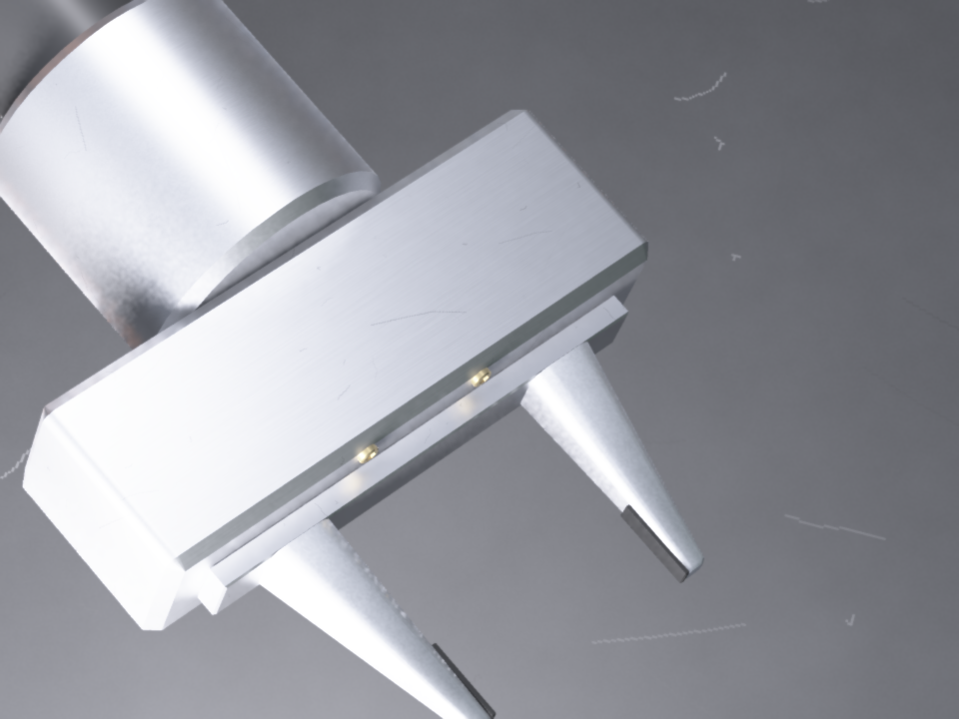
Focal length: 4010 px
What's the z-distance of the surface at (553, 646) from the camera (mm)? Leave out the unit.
1130
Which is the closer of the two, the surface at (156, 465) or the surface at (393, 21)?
surface at (156, 465)
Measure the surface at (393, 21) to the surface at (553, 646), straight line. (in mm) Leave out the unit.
215
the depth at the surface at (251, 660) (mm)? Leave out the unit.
1127
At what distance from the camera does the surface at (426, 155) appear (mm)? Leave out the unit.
1207
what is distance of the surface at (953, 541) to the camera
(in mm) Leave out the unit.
1147
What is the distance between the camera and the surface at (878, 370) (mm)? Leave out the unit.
1174
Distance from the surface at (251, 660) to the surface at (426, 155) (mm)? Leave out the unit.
173
